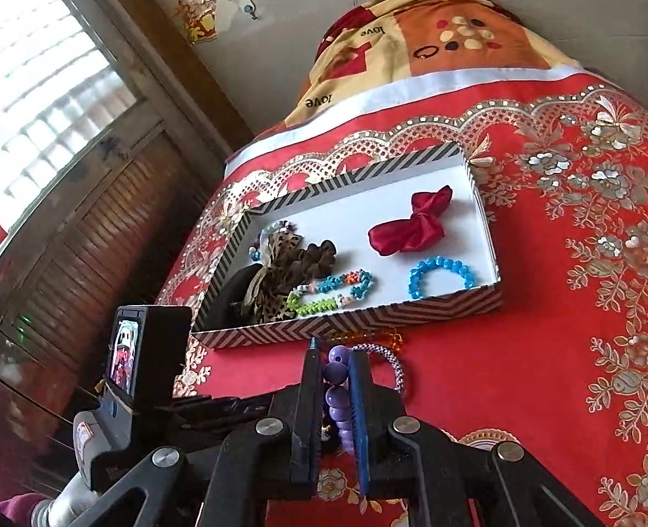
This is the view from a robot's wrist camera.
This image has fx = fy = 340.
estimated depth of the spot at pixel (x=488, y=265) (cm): 28
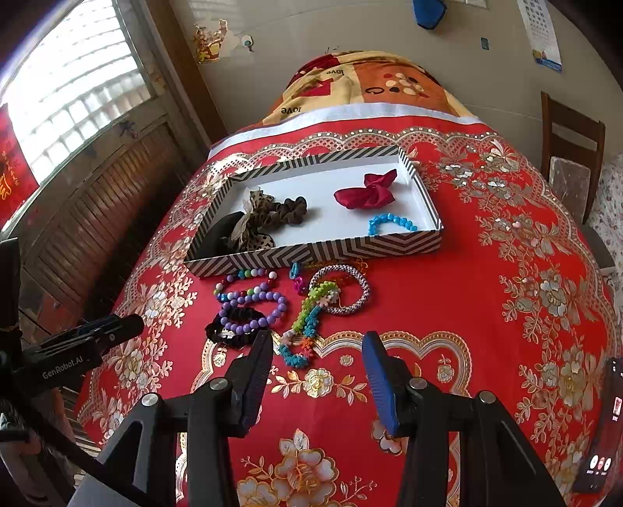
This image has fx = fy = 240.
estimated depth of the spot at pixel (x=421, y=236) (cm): 23
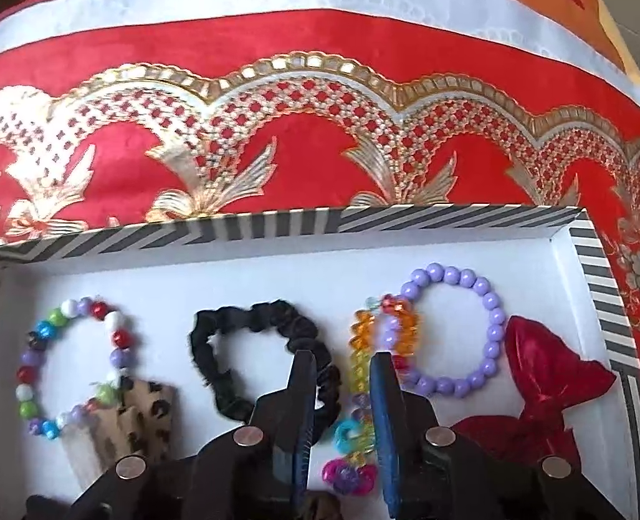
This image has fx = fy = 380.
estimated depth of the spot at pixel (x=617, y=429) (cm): 15
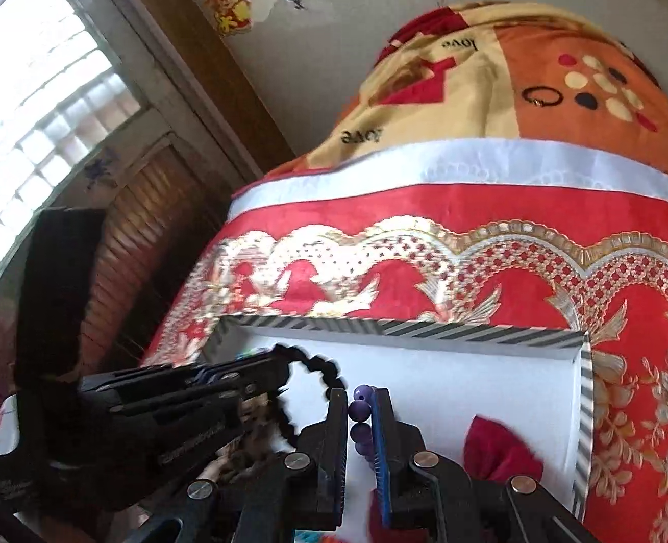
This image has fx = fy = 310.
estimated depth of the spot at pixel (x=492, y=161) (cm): 25
